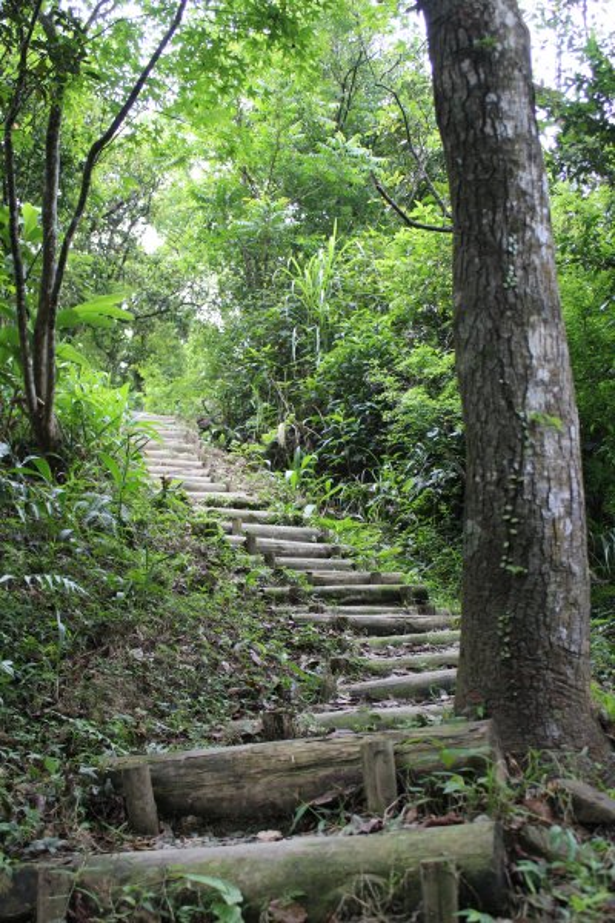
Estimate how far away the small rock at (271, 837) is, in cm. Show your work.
Opposite edges: (256, 837), (282, 835)
True span ≈ 9.5 cm
Apparent span = √((282 - 256)² + (837 - 835)²) = 26 px
Focal length ≈ 820 px
Depth = focal length · true span / apparent span = 820 · 9.5 / 26 = 299.6 cm
